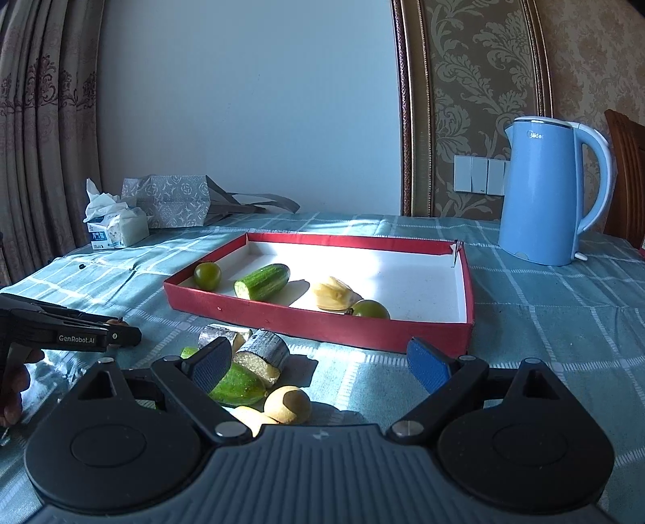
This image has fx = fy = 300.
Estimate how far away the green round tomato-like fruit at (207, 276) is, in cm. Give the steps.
Actual size ≈ 3.4 cm
Endpoints: (193, 274), (221, 278)
Size in pixels = √((221 − 193)² + (278 − 274)²) = 28 px
Distance from the camera = focal length × actual size ÷ size in pixels = 300 × 3.4 ÷ 28 = 36.4 cm
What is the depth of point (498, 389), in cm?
8.1
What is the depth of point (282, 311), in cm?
25.2
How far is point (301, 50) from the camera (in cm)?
68.7
